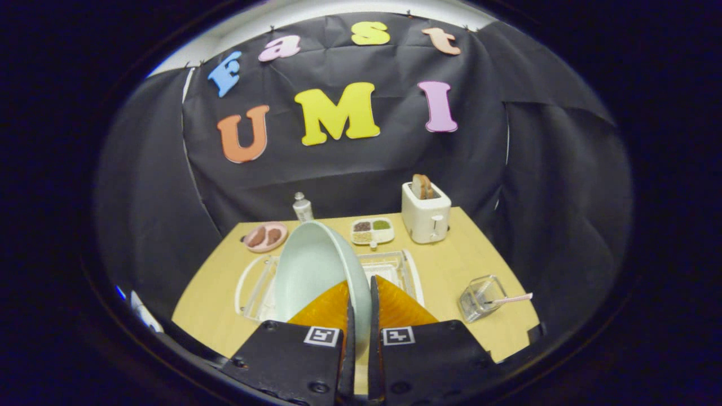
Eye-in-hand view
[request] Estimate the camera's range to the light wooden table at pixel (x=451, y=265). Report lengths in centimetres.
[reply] approx. 48.4 centimetres
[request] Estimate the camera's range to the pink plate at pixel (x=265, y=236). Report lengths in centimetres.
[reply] approx. 69.1 centimetres
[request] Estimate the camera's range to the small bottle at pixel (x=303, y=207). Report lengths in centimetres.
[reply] approx. 59.1 centimetres
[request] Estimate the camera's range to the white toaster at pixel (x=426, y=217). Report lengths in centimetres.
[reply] approx. 54.0 centimetres
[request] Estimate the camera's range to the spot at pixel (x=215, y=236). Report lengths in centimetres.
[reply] approx. 83.6 centimetres
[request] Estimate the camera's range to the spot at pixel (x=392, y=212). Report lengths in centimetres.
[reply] approx. 90.9 centimetres
